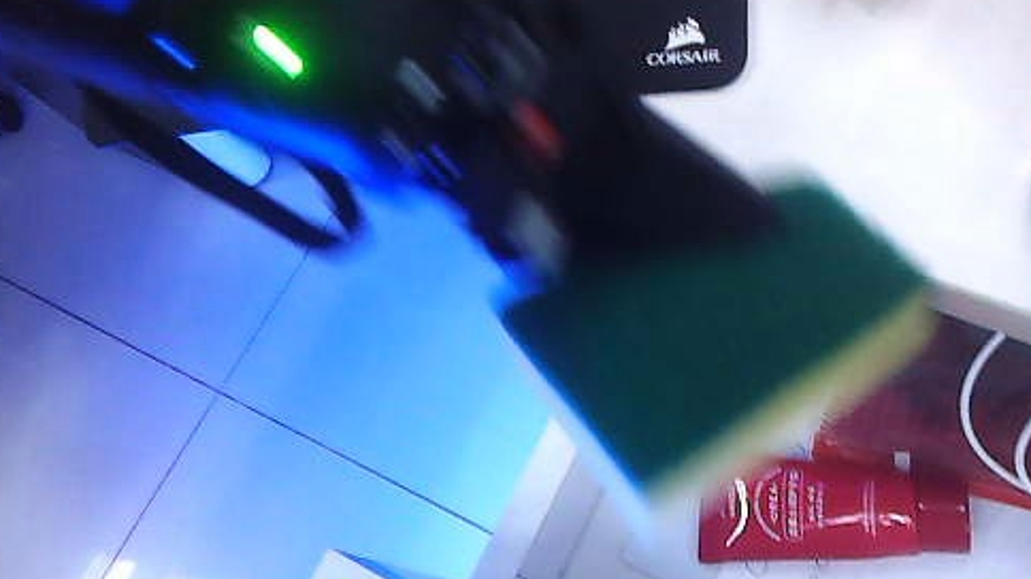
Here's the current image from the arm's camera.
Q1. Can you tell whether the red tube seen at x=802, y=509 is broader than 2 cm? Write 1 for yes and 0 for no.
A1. 1

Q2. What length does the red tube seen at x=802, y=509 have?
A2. Roughly 11.9 cm

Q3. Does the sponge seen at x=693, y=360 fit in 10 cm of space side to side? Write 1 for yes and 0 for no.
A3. 1

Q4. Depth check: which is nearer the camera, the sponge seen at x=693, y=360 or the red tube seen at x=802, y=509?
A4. The sponge

